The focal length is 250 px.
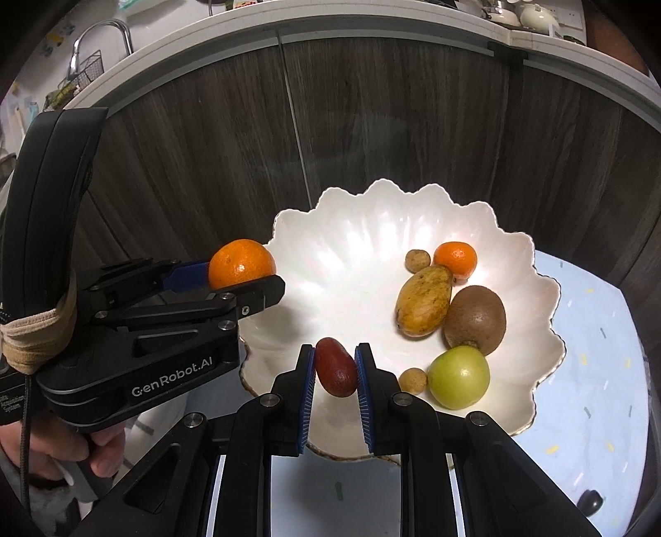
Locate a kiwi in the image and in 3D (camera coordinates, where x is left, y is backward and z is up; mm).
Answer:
(475,320), at (-108, -171, -27)

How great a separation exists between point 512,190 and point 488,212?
344 millimetres

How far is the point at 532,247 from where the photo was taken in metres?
0.189

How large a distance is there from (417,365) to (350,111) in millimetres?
370

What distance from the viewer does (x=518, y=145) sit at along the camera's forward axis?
0.366 m

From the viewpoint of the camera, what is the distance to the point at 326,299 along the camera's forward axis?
0.259 meters

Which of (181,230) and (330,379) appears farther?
(181,230)

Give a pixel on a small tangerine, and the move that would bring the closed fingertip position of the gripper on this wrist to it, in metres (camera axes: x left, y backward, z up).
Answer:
(455, 258), offset (-0.117, -0.096, 0.062)

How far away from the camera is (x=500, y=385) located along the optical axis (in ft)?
0.518

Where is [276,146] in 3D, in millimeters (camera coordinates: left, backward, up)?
(90, -350, 218)

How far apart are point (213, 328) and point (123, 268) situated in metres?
0.104

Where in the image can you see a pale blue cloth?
(587, 372)

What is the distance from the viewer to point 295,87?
0.939 feet

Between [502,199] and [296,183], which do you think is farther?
[502,199]

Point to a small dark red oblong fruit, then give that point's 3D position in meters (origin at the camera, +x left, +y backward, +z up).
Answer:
[336,367], at (-0.001, -0.106, -0.035)

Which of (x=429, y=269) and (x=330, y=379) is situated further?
(x=429, y=269)

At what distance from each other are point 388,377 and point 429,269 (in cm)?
15.9

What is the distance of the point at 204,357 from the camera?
7.9 centimetres

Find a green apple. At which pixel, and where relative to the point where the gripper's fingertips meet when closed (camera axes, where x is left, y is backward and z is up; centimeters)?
(459,376), offset (-8.4, -2.0, -2.5)

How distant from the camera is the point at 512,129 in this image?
1.192ft

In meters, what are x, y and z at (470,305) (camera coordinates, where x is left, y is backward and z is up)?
(-0.107, -0.178, -0.016)

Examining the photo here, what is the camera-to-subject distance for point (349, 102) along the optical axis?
32.1 cm

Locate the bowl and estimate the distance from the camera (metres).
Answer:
(350, 257), 0.283 metres
